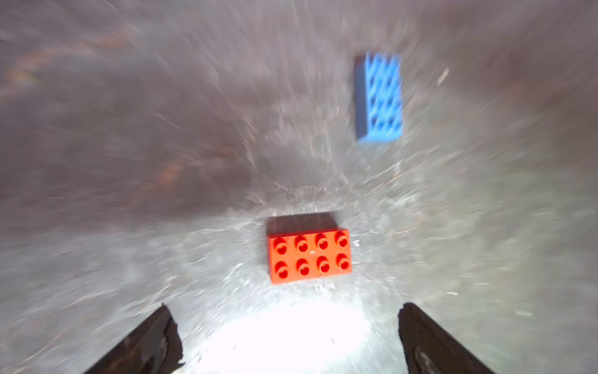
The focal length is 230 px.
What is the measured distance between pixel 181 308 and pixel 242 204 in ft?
0.275

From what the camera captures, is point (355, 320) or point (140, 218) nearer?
point (140, 218)

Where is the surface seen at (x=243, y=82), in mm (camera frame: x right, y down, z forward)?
(-47, -81, 188)

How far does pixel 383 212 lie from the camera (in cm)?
21.9

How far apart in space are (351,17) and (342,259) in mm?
207

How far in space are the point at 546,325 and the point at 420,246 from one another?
18.1 centimetres

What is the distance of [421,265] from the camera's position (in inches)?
8.96

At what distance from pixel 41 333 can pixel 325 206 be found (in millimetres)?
214

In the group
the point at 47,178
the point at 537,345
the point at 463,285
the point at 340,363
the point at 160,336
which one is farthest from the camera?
the point at 537,345

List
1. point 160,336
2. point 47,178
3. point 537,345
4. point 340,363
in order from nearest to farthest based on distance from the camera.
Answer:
point 160,336, point 47,178, point 340,363, point 537,345

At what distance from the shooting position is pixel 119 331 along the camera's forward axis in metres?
0.154

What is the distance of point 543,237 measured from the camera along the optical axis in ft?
0.903

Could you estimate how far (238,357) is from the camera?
17.6 centimetres

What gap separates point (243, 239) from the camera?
0.182 meters

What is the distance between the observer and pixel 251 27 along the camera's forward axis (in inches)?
7.58

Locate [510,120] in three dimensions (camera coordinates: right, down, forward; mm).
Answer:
(236, -70, 271)

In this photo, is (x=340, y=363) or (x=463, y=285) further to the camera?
(x=463, y=285)

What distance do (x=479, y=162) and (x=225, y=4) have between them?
0.935ft

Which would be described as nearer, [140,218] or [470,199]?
[140,218]

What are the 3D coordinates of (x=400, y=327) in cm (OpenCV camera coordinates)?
(4.1, 5.4, 9.9)

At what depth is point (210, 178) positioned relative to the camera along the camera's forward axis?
0.177m

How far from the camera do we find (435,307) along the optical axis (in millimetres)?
230

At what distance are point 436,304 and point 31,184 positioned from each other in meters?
0.339
